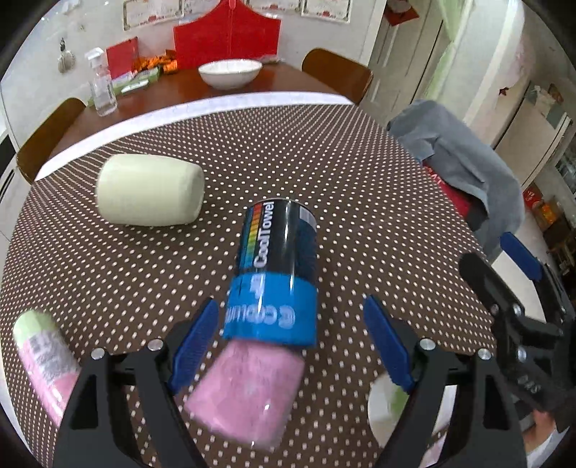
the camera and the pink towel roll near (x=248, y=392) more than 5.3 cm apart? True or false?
true
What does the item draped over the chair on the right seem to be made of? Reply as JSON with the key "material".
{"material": "fabric"}
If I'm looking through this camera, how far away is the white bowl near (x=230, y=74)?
around 40.4 cm
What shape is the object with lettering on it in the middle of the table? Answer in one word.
Cylindrical
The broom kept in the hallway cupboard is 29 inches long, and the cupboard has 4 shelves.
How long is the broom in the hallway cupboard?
The broom is 29 inches long.
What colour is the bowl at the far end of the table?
White
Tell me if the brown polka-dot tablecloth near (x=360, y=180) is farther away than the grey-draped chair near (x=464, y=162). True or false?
false
